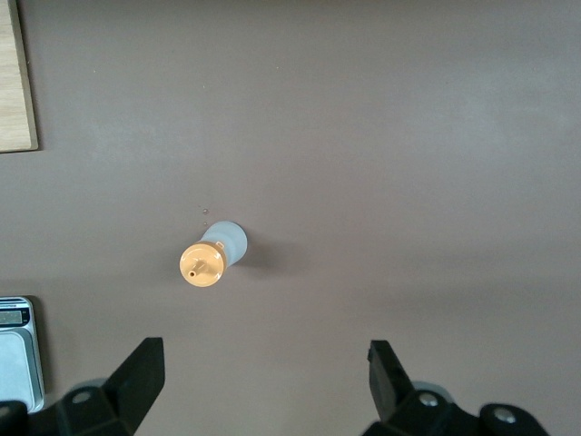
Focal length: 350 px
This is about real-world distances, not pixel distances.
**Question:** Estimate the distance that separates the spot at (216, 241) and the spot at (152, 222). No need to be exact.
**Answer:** 0.18 metres

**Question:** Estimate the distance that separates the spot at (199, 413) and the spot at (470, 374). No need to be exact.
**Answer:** 0.47 metres

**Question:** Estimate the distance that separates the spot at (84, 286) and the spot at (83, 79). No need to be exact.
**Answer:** 0.34 metres

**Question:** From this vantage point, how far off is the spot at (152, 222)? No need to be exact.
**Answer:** 0.57 metres

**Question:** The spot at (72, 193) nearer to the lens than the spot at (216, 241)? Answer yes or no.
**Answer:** no

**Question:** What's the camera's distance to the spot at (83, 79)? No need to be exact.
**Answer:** 0.55 metres

